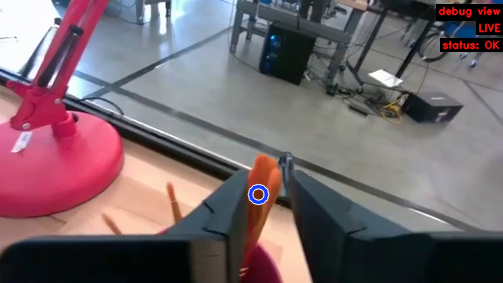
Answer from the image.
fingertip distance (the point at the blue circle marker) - 9 millimeters
